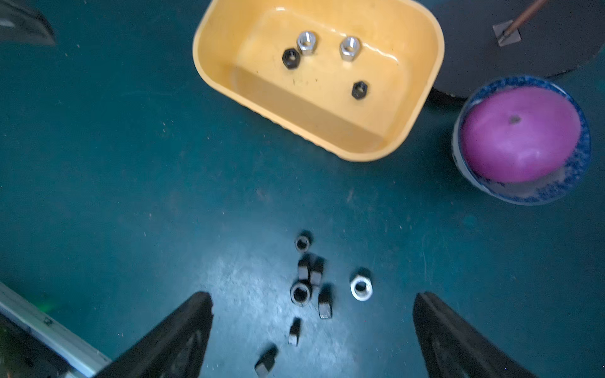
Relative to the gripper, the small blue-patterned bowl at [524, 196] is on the right.
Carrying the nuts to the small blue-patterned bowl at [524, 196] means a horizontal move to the right in the frame.
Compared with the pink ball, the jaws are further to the left in the image.
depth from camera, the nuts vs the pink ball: farther
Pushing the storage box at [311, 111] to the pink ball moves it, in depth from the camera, closer
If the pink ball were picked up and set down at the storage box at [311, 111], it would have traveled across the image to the left.
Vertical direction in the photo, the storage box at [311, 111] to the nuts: up.
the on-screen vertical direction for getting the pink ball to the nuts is up
